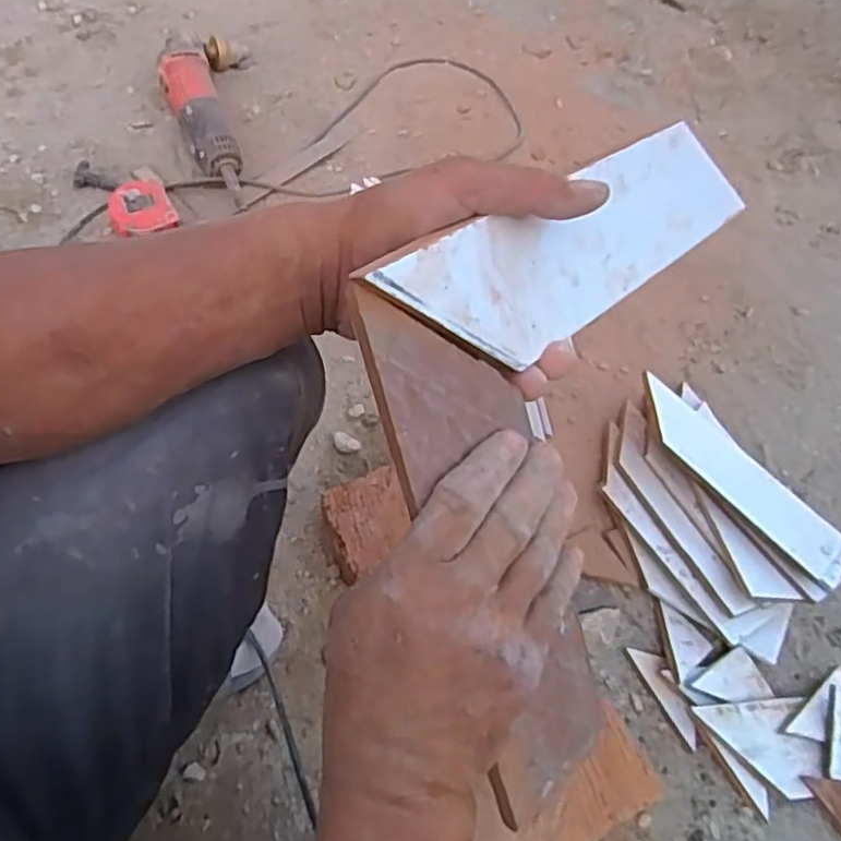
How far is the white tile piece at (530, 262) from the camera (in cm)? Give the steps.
Endpoints: (430, 327), (728, 180)
True span ≈ 16.6 cm
Apparent span = √((728 − 430)² + (327 − 180)²) = 332 px
Focal length ≈ 710 px
Distance from the camera = focal length × true span ÷ apparent span = 710 × 16.6 ÷ 332 = 35.5 cm
